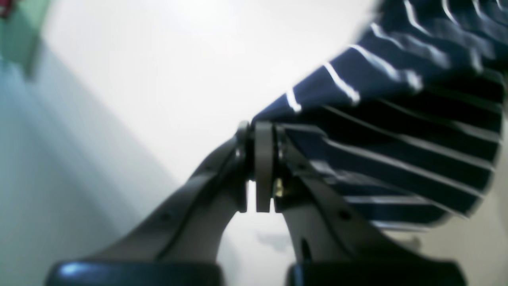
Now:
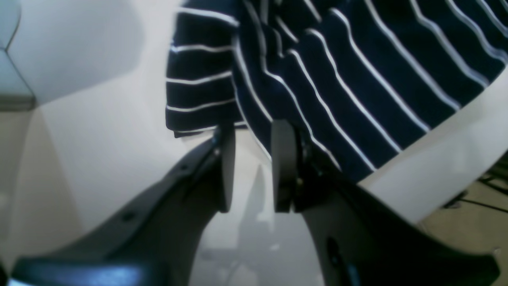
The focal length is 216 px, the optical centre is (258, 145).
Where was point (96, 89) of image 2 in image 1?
out of view
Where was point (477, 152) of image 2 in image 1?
out of view
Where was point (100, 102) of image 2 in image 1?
out of view
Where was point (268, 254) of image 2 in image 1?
out of view
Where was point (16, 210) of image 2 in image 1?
out of view
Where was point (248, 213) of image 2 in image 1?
out of view
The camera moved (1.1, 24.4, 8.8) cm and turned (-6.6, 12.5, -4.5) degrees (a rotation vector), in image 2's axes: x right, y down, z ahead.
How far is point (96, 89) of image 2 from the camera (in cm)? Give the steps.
Match in image 1: out of view, so can't triangulate
Depth by eye ~ 24.6 cm
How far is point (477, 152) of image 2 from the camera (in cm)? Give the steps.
Match in image 1: out of view, so can't triangulate
Depth by eye ~ 18.6 cm
